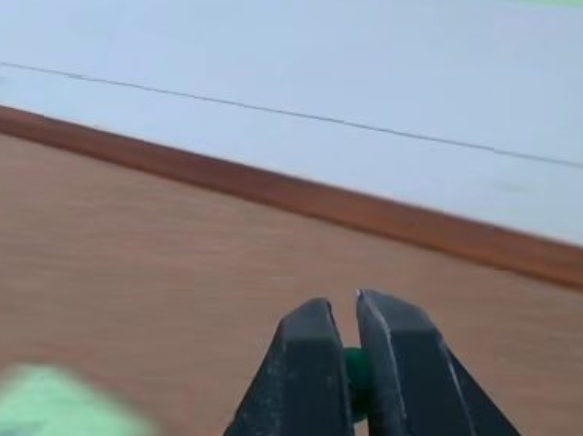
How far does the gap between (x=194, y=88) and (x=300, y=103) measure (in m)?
0.062

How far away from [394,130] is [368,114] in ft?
0.064

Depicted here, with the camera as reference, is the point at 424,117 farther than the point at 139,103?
No

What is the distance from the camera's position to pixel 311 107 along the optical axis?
311mm

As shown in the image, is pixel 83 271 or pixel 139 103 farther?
pixel 139 103

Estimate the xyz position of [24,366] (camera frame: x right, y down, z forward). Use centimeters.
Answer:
(-8.1, 4.5, 18.4)

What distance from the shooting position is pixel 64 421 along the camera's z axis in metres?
0.167

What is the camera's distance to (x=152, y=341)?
0.187m

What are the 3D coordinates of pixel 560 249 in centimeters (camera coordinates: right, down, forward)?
(8.7, 1.0, 19.9)

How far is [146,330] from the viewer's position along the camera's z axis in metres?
0.190

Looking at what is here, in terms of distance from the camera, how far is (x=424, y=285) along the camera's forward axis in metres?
0.194

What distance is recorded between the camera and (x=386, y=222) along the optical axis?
21.8 cm

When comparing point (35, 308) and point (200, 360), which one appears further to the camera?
point (35, 308)

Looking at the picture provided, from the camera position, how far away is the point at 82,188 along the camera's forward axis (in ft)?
0.830

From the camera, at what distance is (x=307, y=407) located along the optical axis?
67 mm

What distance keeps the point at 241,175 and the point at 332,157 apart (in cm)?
4.9

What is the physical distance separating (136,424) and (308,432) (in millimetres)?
115

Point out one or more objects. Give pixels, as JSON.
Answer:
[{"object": "green pushpin", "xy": [357, 369]}]
